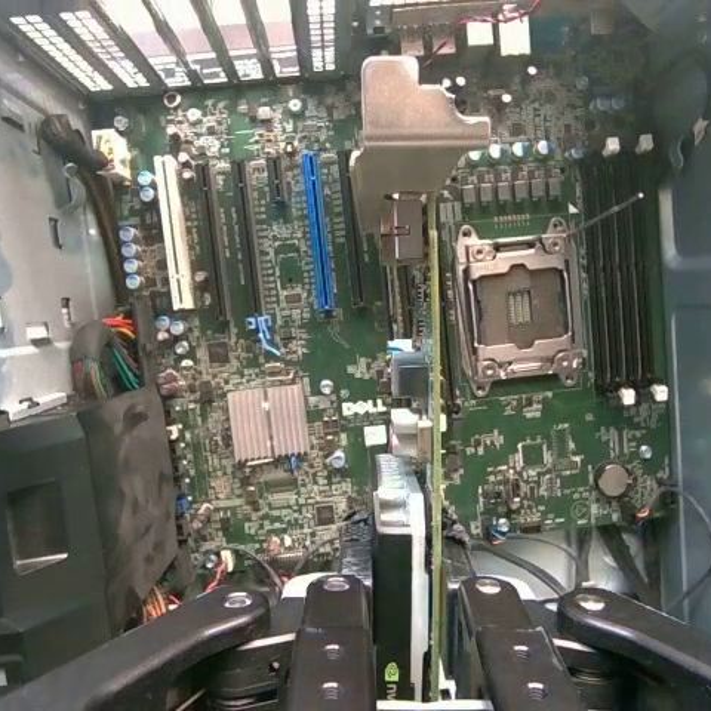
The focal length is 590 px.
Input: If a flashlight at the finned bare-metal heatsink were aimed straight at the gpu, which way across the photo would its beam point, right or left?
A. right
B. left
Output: A. right
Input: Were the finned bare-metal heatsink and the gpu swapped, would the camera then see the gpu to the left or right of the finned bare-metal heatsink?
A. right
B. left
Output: B. left
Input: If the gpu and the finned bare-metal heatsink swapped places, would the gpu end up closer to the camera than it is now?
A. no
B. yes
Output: A. no
